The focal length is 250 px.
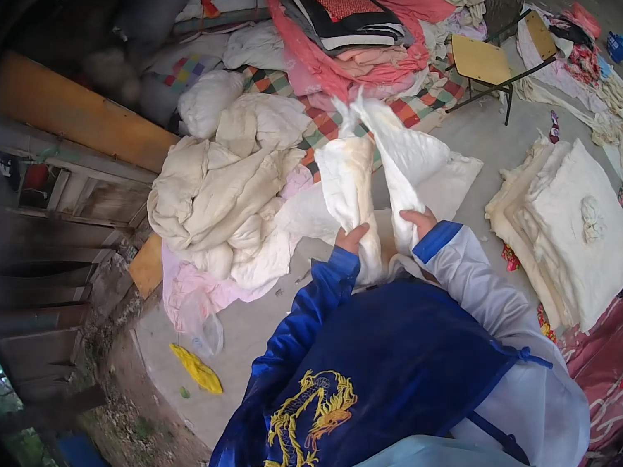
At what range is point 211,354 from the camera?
1.597 metres

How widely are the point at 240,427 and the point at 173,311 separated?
1840 mm

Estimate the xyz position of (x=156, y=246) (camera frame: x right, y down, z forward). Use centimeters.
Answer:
(-128.9, 12.0, 182.1)

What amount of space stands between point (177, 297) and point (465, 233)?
1.914 meters

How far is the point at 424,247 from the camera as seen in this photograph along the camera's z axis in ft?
1.536

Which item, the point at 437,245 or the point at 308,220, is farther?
the point at 308,220

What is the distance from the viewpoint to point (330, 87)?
1.299m

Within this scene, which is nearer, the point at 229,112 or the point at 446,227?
the point at 446,227

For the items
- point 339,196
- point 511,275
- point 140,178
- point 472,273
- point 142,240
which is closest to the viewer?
point 472,273

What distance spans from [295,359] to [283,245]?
1127 millimetres

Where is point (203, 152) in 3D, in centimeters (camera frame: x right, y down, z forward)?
(-63.9, -47.1, 134.3)

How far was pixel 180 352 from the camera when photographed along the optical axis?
1671 millimetres

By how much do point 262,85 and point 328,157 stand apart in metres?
1.381

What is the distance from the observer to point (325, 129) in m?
1.498

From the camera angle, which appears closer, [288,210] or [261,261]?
[288,210]

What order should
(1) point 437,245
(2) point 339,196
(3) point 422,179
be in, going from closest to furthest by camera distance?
1. (1) point 437,245
2. (2) point 339,196
3. (3) point 422,179

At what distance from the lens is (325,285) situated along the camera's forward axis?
0.506m

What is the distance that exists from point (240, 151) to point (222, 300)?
3.267 feet

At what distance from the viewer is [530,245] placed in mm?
918

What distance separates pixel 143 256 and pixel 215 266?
0.955 meters

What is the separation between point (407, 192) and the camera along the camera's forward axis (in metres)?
0.475

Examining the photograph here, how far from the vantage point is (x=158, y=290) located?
187.5cm

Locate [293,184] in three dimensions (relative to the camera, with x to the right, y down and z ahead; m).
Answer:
(-0.113, -0.303, 1.540)
